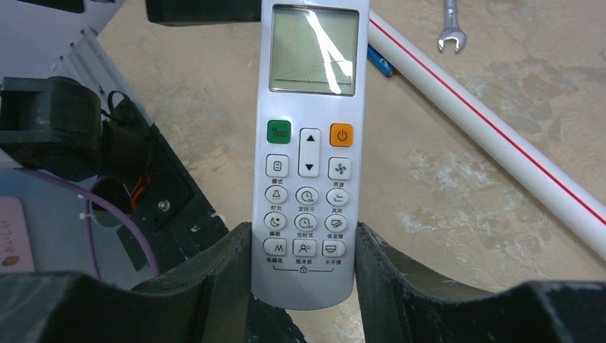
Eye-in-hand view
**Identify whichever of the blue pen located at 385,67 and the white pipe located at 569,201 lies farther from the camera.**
For the blue pen located at 385,67 versus the white pipe located at 569,201, the deeper object is the blue pen.

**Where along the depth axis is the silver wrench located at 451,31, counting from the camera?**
From where the picture was taken, the silver wrench located at 451,31 is about 0.289 m away.

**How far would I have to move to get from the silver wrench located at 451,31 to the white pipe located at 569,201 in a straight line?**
Between the silver wrench located at 451,31 and the white pipe located at 569,201, the distance is 0.178 m.

